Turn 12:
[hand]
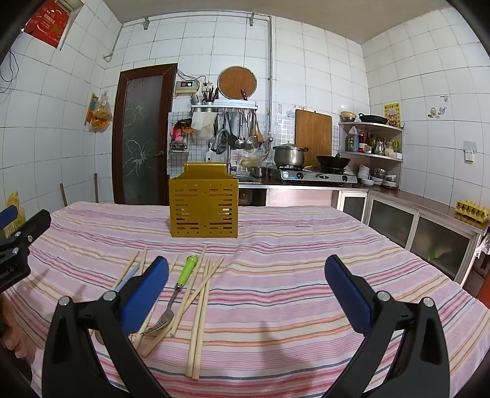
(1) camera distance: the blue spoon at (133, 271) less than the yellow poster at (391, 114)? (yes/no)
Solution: Yes
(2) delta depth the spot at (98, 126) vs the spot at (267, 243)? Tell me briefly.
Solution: The spot at (98, 126) is farther by 0.97 meters.
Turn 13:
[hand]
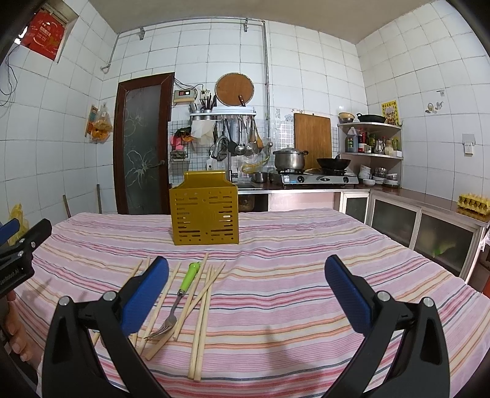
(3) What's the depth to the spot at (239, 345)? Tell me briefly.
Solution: It's 0.16 meters away.
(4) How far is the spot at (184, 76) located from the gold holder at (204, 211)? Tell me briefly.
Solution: approx 1.75 meters
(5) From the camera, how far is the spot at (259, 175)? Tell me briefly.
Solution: Looks like 1.69 meters.
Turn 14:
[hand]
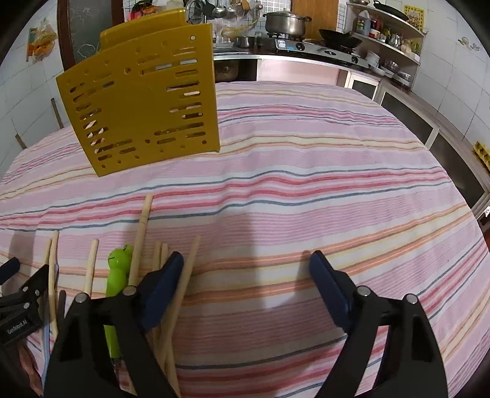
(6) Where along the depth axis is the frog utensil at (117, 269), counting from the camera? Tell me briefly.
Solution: It's about 0.10 meters away.
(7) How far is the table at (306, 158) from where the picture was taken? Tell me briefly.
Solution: Looks like 0.18 meters.
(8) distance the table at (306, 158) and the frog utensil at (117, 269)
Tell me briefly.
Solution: Somewhere around 0.19 meters.
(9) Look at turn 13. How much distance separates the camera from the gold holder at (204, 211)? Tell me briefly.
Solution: Somewhere near 0.41 meters.
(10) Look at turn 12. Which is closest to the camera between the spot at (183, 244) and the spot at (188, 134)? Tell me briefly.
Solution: the spot at (183, 244)
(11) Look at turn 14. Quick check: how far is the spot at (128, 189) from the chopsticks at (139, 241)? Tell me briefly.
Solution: ~0.06 meters
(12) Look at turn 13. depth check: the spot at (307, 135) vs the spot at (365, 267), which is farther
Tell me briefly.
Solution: The spot at (307, 135), it's more distant.
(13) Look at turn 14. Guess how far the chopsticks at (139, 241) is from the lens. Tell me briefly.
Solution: Roughly 0.12 meters.
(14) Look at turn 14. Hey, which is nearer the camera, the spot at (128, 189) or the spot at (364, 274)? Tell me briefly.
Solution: The spot at (364, 274) is nearer.
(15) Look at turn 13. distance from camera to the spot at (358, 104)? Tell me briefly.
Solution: The camera is 1.80 meters from the spot at (358, 104).
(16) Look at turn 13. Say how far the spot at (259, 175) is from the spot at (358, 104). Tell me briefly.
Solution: 1.60 meters
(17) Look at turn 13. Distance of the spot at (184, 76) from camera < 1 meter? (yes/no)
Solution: No
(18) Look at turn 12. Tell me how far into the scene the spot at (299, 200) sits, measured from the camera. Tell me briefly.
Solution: The camera is 1.34 meters from the spot at (299, 200).
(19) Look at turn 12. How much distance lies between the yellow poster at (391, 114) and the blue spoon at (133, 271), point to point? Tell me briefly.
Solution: ~2.44 meters
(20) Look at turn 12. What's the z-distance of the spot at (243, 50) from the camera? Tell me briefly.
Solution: Around 1.48 meters.
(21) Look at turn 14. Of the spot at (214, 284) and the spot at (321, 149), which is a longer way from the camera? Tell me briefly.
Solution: I think the spot at (321, 149).
